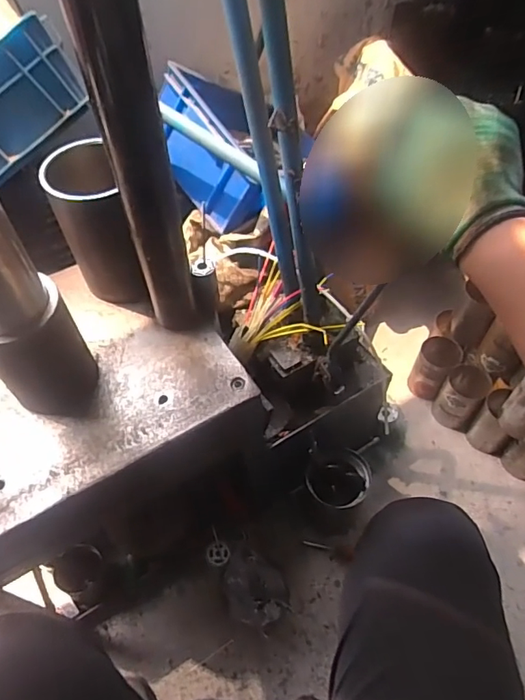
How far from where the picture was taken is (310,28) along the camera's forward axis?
1275 millimetres

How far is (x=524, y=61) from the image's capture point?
4.012ft

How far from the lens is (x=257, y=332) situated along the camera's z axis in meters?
0.802

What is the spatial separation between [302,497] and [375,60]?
3.145 feet

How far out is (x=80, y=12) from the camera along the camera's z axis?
1.404ft

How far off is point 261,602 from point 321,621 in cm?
11.9

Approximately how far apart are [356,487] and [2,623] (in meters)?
0.603

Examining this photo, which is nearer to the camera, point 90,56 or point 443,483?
point 90,56

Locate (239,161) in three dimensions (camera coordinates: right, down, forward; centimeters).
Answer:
(-3.8, -31.1, 85.1)

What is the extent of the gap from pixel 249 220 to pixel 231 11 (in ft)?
1.262

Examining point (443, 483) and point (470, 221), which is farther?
point (443, 483)

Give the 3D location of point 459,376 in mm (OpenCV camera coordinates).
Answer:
(461, 67, 1128)

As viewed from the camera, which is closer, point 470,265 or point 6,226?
point 470,265

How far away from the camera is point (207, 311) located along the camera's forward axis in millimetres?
738

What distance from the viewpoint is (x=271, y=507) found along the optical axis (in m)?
0.967

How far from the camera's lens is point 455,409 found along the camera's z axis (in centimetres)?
105.4

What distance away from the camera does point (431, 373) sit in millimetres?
1102

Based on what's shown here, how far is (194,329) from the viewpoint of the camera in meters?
0.740

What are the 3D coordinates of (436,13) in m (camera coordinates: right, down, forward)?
(0.445, -0.849, 1.337)

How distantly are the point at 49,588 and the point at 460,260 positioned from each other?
91.8cm

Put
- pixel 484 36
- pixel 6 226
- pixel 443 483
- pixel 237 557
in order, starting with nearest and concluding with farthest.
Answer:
1. pixel 6 226
2. pixel 237 557
3. pixel 443 483
4. pixel 484 36

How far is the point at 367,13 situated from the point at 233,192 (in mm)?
803

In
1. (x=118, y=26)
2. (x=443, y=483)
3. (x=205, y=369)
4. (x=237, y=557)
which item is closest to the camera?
(x=118, y=26)
